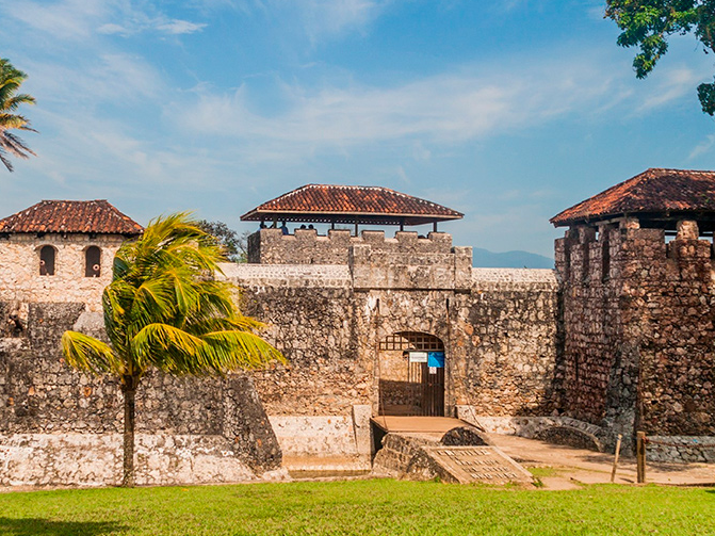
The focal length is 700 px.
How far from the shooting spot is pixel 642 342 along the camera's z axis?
52.5 ft

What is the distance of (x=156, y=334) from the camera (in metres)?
10.6

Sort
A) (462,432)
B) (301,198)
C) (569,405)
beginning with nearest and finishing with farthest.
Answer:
(462,432) → (569,405) → (301,198)

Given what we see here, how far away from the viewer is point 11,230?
19143 millimetres

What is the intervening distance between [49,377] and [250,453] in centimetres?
472

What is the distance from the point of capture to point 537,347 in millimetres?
18625

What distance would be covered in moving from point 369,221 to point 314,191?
102 inches

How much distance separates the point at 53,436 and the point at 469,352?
10.1 metres

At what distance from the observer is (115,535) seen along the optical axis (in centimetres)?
768

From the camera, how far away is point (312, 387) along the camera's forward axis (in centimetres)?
1746

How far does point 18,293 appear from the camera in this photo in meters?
19.5

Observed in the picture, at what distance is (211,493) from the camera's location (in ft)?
37.2

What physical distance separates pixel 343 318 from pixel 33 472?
7896 millimetres

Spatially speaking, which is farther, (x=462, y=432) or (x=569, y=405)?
(x=569, y=405)

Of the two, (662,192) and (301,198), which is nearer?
(662,192)

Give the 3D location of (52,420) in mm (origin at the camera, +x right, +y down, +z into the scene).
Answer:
(-6515, 3259, 14445)

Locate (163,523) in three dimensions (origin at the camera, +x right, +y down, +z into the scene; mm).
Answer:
(-2365, 3107, 8368)

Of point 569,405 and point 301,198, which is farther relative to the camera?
point 301,198

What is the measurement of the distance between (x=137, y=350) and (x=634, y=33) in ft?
43.9

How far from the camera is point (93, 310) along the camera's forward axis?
642 inches

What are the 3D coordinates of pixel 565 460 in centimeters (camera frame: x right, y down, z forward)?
(436, 409, 1544)

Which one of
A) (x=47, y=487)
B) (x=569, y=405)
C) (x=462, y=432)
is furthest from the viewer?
(x=569, y=405)

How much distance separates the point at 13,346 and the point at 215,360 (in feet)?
21.1
